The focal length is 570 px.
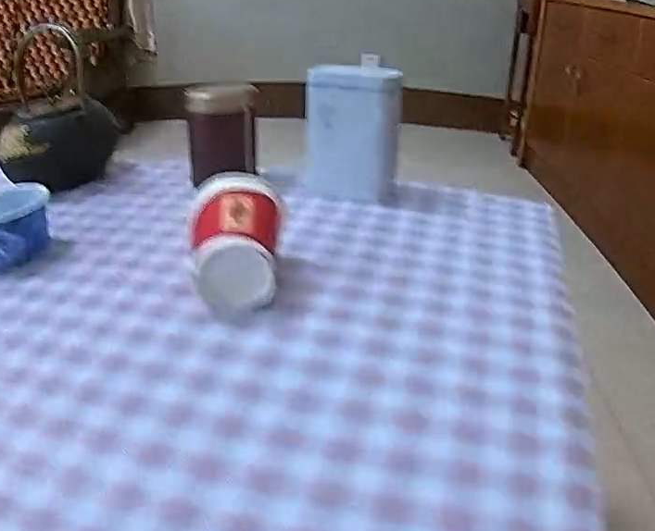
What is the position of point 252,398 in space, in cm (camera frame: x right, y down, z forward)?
(-4.0, 6.9, 29.2)

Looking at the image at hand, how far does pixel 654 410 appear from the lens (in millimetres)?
967

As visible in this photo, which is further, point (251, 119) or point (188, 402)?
point (251, 119)

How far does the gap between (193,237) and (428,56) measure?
2504 mm

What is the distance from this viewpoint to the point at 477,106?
106.53 inches

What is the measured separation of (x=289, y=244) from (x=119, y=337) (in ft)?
0.540

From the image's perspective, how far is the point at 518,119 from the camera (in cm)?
237.1

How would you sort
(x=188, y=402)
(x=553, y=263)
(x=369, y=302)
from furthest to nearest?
(x=553, y=263)
(x=369, y=302)
(x=188, y=402)

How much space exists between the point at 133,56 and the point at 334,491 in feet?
9.169

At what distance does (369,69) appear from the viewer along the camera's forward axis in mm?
522

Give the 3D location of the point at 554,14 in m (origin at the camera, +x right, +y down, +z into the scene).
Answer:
(0.830, -0.994, 1.894)

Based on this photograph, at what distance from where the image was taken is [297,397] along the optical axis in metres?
0.294

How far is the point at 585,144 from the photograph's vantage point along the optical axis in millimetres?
1700

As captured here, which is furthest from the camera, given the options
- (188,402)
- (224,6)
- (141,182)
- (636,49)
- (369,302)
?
(224,6)

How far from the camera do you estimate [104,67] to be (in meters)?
2.340

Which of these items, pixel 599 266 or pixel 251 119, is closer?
pixel 251 119

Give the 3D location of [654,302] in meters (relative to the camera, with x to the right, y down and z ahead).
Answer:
(0.825, 0.056, 1.274)

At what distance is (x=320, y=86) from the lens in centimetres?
51.4

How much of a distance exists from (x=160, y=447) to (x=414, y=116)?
2673mm

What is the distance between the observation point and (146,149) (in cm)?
231.5

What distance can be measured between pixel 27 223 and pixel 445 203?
384 mm

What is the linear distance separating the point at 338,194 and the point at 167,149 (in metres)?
1.927

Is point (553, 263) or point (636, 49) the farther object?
point (636, 49)
